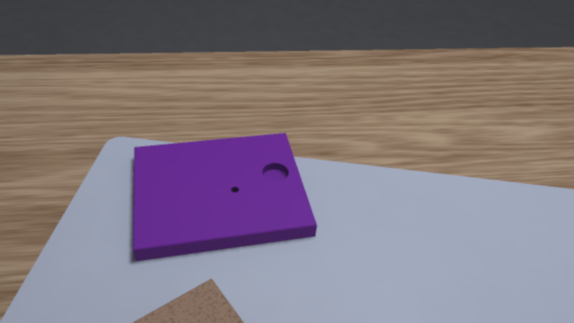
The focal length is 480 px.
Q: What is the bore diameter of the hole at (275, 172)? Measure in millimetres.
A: 14
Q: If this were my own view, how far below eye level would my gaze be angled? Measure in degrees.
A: 43
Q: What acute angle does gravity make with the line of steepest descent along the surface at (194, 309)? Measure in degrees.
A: 90
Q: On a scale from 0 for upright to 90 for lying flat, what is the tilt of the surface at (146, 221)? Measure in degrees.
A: 90
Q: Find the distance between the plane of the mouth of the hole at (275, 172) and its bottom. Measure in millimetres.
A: 5
